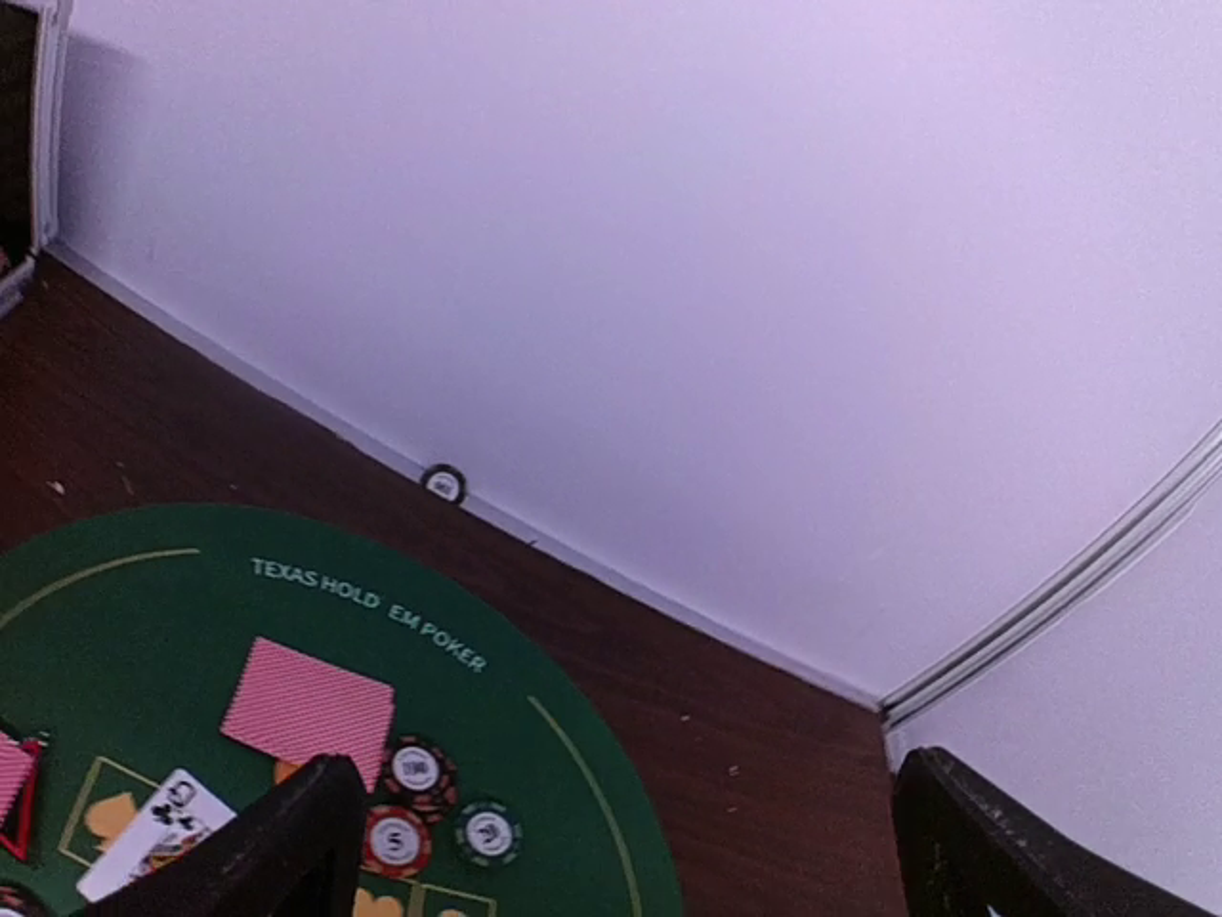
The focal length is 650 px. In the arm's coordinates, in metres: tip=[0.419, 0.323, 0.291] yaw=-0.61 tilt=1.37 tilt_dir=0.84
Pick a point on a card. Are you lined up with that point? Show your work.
Card: at (298, 707)
Spot straight below the gripper: below the picture
Offset right in the picture ≈ -0.064 m
Offset up in the picture ≈ 0.123 m
Picture right, in the arm's axes = (cos(yaw), sin(yaw)) = (cos(-0.61), sin(-0.61)) = (0.820, -0.573)
Picture up, in the arm's axes = (-sin(yaw), cos(yaw)) = (0.573, 0.820)
Move = offset right · picture right + offset up · picture up = -0.064 · (0.820, -0.573) + 0.123 · (0.573, 0.820) = (0.018, 0.138) m
Target = tip + move = (0.419, 0.323) + (0.018, 0.138) = (0.437, 0.461) m
Length of the move = √(0.018² + 0.138²) = 0.139 m
Lined up (within 0.02 m)? 0.139 ≥ 0.02, so no
